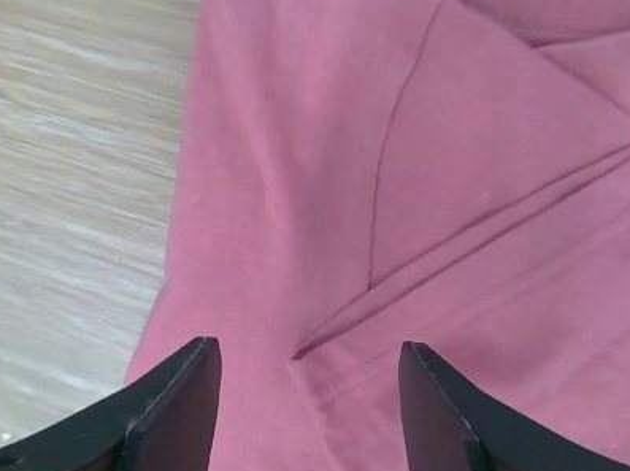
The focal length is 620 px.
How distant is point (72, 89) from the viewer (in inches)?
10.60

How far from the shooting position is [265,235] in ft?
0.837

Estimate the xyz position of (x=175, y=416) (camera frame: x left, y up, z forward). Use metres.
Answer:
(0.023, -0.030, 0.102)

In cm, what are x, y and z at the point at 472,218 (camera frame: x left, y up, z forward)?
(-6.1, 0.7, 24.0)

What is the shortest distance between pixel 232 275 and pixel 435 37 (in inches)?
4.83

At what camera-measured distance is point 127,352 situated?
10.69 inches

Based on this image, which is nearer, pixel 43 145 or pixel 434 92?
pixel 434 92

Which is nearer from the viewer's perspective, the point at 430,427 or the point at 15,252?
the point at 430,427

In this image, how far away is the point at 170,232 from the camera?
263mm

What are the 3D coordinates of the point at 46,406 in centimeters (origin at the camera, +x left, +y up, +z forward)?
(12.4, -7.9, 28.1)

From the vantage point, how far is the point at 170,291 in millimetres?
265

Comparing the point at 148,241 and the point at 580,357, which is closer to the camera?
the point at 580,357

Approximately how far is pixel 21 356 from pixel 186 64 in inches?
5.98

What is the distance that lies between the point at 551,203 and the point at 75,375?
0.706 ft

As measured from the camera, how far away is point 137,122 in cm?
26.5

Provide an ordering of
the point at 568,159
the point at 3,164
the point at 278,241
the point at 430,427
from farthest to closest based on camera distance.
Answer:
1. the point at 3,164
2. the point at 278,241
3. the point at 568,159
4. the point at 430,427

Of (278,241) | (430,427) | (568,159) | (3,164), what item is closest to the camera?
(430,427)

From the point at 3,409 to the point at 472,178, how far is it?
0.235m

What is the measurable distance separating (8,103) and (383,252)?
17.6 cm

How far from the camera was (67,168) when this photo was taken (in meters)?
0.272

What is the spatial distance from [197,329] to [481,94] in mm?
148

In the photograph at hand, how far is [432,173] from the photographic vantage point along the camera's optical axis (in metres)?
0.242

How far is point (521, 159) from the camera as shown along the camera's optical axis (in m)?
0.235
